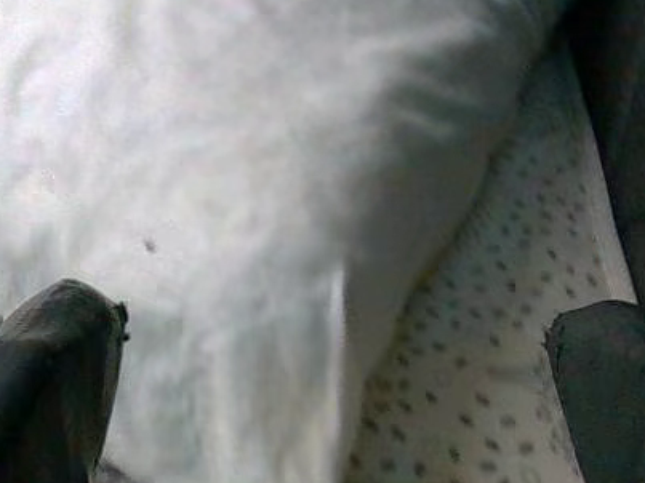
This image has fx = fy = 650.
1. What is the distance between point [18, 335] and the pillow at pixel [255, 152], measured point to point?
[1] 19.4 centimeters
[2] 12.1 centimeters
1
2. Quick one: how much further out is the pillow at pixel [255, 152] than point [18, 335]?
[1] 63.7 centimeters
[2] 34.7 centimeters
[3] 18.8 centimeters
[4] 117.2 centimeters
3
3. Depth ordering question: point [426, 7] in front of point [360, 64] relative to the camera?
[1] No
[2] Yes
1
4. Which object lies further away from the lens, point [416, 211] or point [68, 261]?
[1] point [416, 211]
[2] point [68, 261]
1
